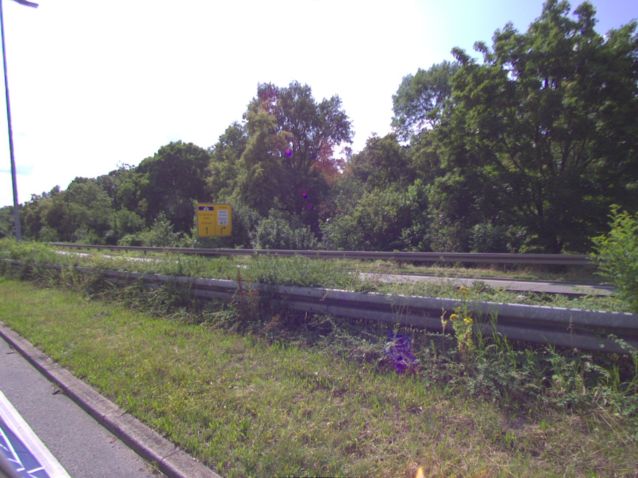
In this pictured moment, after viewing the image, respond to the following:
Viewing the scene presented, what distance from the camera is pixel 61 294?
938cm

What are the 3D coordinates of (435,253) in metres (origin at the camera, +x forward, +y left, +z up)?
(17.54, -5.14, -0.62)

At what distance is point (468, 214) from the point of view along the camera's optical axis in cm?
1736

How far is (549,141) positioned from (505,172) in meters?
2.01

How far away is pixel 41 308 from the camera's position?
7991 millimetres

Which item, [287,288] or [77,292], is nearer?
[287,288]

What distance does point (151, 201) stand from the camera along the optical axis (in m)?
66.6

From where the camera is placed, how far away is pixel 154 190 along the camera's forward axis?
6293 centimetres

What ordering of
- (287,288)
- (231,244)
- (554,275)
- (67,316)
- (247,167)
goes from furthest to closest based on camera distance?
(247,167), (231,244), (554,275), (67,316), (287,288)

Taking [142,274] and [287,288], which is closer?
[287,288]

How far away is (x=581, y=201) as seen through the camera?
47.8 feet

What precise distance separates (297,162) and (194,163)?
28.7 metres

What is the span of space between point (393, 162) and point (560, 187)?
29.7m

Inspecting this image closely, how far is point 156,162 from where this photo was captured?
64.7m

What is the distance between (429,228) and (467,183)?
3.79 m

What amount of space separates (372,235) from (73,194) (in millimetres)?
69329

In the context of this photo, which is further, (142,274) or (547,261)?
(547,261)

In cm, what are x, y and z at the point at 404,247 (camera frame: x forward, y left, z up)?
(2043, -439, -44)

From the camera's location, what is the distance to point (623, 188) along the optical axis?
14206 millimetres

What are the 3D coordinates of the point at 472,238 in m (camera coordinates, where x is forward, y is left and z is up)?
(16.23, -6.28, 0.01)

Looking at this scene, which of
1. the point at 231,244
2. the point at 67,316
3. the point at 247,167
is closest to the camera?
the point at 67,316

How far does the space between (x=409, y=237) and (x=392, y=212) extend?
5.21 ft

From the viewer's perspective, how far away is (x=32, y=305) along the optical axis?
8334 millimetres
